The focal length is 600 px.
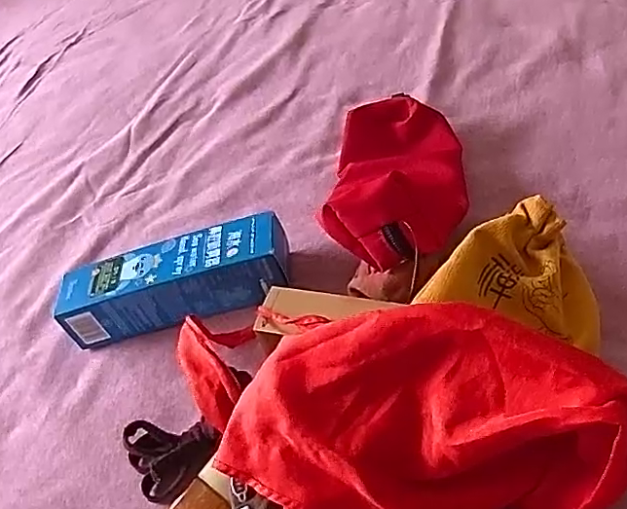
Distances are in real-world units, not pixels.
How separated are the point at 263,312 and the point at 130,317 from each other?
0.121m

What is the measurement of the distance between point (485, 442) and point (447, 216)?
15.7 cm

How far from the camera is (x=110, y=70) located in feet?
2.537

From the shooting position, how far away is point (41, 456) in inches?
15.64

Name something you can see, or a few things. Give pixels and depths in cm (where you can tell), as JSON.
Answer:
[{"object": "pink bed", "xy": [385, 24], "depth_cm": 65.0}, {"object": "yellow pouch", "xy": [516, 282], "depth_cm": 31.0}, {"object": "dark cord", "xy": [160, 454]}, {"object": "small red pouch", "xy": [394, 180], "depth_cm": 35.1}, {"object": "blue box", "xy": [170, 277], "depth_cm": 40.5}, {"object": "crumpled red cloth bag", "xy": [434, 422], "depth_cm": 26.6}]

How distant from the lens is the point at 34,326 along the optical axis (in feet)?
1.592

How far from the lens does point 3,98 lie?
2.817 feet

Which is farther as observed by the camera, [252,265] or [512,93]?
[512,93]

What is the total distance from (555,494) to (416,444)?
7.6 centimetres

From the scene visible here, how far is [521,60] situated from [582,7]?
15.2 centimetres

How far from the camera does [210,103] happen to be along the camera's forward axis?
63.1 centimetres

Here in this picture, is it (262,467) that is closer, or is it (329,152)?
(262,467)

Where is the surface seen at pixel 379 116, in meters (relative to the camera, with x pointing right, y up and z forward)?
(0.051, 0.115, 0.483)

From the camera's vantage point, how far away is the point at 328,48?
2.104ft

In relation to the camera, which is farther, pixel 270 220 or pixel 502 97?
pixel 502 97

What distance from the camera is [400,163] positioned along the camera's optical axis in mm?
443

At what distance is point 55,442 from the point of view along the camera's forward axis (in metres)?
0.401

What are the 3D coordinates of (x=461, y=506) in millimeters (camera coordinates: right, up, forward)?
(72, -121, 265)
